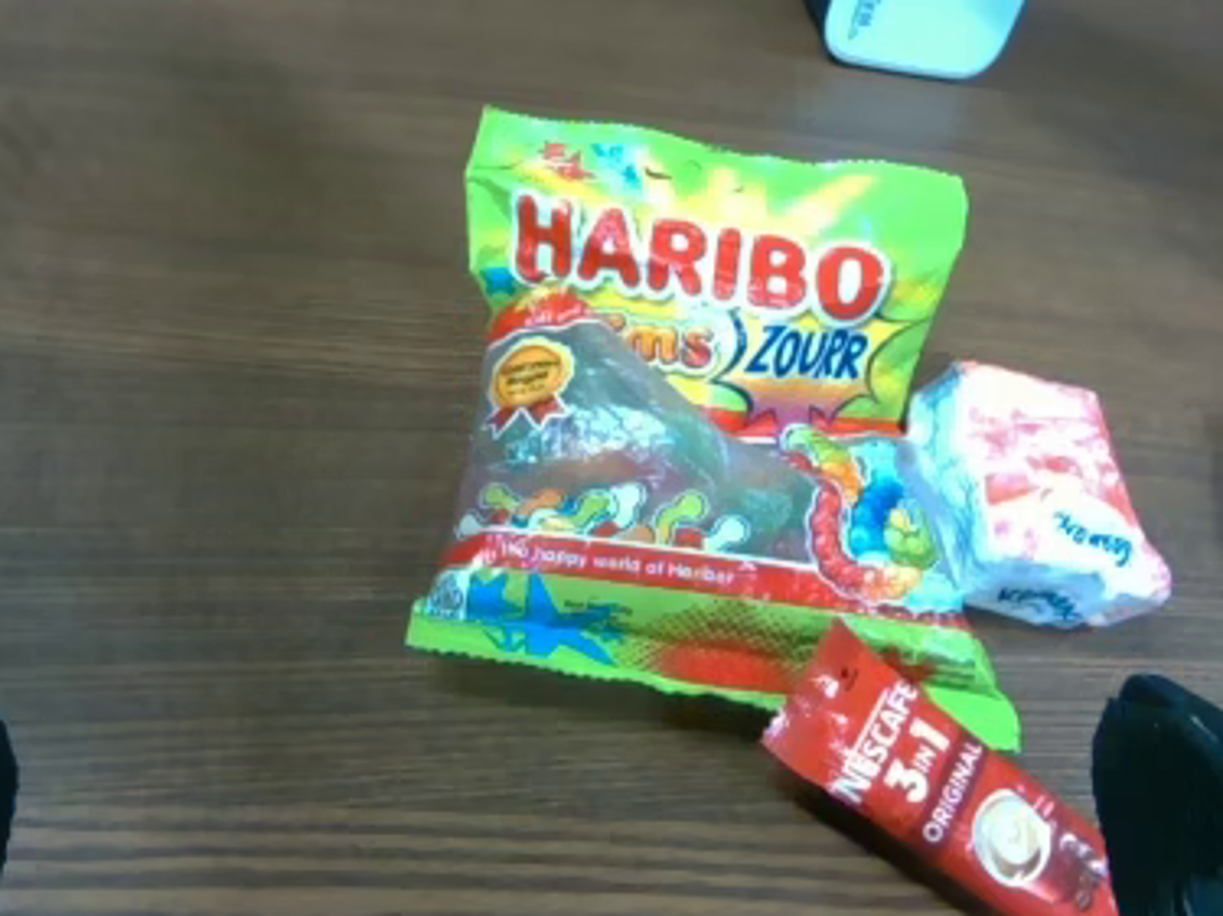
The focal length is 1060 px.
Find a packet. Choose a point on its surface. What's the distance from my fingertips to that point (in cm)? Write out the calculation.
Where the fingertips would meet: pixel (552, 742), depth ~ 9.5 cm
Packet: pixel (764, 265), depth ~ 29.2 cm
Forward = object depth - fingertip depth = 29.2 - 9.5 = 19.7 cm
Right of the fingertips ~ 5.7 cm
Down from the fingertips ~ -6.2 cm
Total distance = sqrt(forward**2 + right**2 + down**2) = sqrt(19.7**2 + 5.7**2 + (-6.2)**2) = 21.4 cm
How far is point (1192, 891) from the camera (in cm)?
7.9
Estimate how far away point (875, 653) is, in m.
0.240
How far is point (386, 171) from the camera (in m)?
0.361
